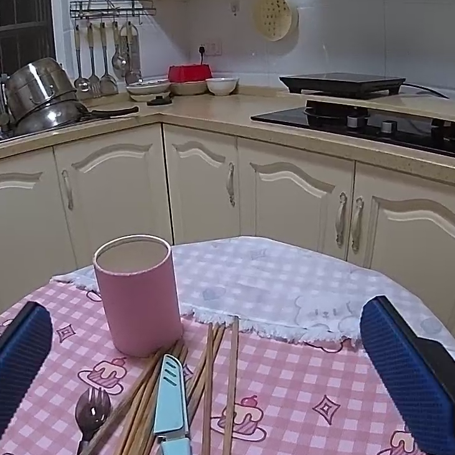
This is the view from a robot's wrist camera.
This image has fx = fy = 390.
Measure the width of the pink cup from the image. [meters] Leave out the unit. 0.076
Depth reading at the pink cup in meters? Leave out the unit. 0.348
Compute the real length of the pink cup. [meters] Leave out the unit. 0.130
Compute the depth of the pale blue knife in camera coordinates. [meters] Leave out the unit. 0.282
